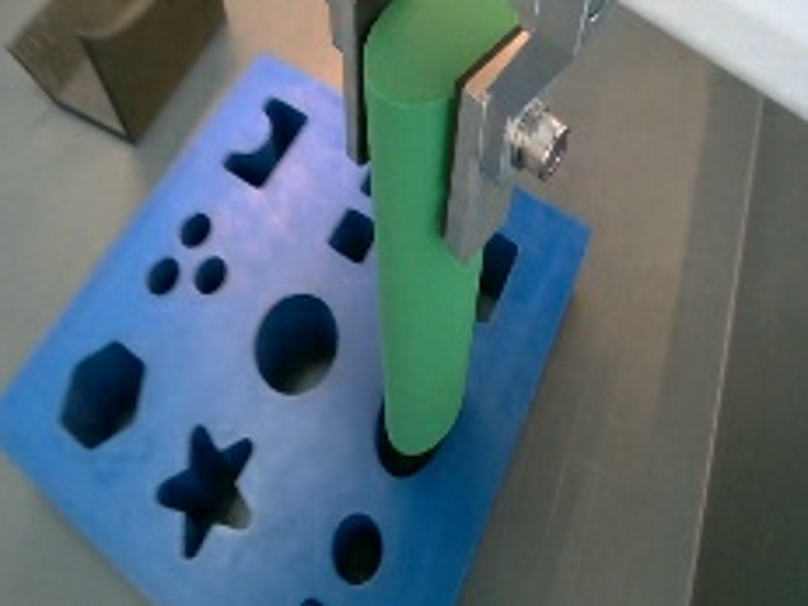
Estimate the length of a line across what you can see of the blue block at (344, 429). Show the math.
Real size ~ 22.5 cm
Edge pixels: (86, 289), (489, 508)
Apparent size = sqrt((489 - 86)**2 + (508 - 289)**2) = 459 px
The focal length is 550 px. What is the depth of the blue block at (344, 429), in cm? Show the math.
Depth = focal length * real size / apparent size = 550 * 22.5 / 459 = 27.0 cm
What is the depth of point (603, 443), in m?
0.298
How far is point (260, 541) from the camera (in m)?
0.238
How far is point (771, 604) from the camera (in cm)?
22.4
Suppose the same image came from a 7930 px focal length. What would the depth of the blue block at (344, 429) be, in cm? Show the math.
Depth = focal length * real size / apparent size = 7930 * 22.5 / 459 = 388.7 cm
